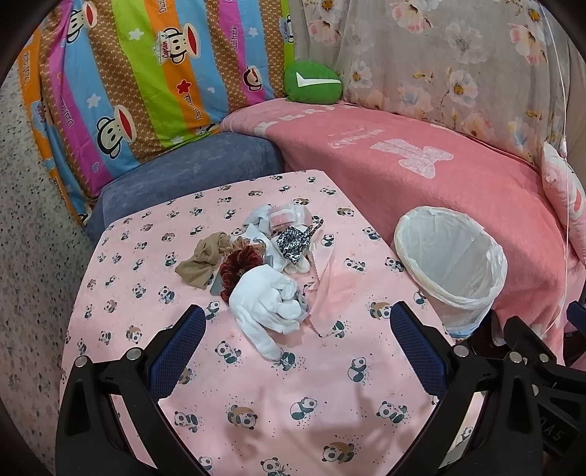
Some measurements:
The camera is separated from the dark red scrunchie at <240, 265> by 12.3 inches.
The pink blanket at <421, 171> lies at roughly 19.4 inches from the camera.
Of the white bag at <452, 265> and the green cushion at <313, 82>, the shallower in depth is the white bag.
